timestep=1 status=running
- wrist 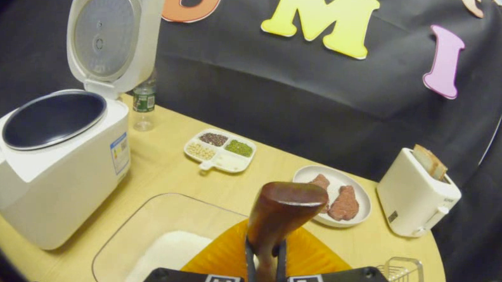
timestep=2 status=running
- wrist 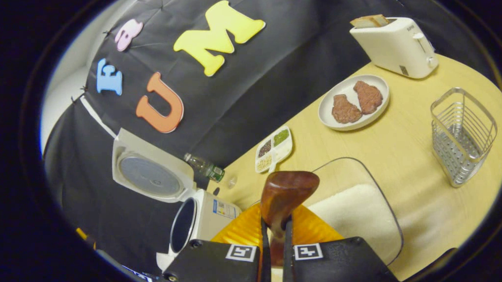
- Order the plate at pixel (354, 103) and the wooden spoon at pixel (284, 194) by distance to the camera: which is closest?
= wooden spoon
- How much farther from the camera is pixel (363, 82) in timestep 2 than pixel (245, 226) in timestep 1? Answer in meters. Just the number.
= 0.211
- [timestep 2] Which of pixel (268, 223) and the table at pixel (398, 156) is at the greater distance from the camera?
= table at pixel (398, 156)
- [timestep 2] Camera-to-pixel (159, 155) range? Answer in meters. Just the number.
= 0.310
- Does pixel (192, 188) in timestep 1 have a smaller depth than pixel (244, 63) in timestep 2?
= yes
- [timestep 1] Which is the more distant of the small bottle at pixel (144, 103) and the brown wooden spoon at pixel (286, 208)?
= small bottle
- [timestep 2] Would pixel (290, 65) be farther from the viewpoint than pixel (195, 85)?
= no
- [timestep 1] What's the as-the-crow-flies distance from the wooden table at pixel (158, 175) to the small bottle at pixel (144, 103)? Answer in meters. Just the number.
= 0.215
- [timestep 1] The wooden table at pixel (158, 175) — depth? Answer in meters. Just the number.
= 0.376
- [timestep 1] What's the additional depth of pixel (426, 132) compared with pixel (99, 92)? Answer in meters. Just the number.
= 0.260
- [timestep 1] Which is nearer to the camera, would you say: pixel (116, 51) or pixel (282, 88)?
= pixel (116, 51)
